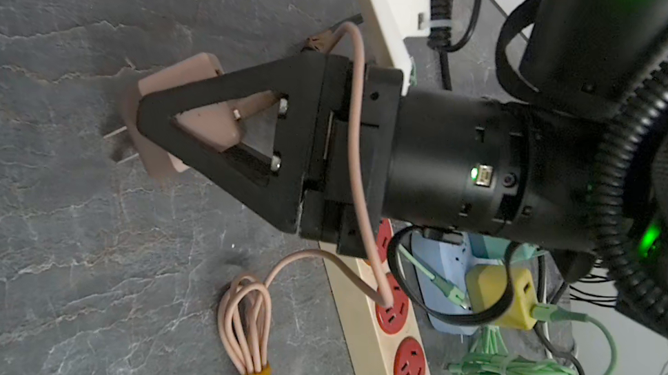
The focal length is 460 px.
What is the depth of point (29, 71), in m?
0.196
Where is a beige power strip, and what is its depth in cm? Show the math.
Position in the image: (382, 333)
Edges: (352, 362), (421, 342)
Size in the image = sqrt((421 - 352)^2 + (362 - 342)^2) = 72 px
Real size ≈ 5.0 cm
Distance from the camera = focal length * real size / size in the image = 460 * 5.0 / 72 = 31.9 cm
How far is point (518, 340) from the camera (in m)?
0.519
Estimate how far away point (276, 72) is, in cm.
17.1
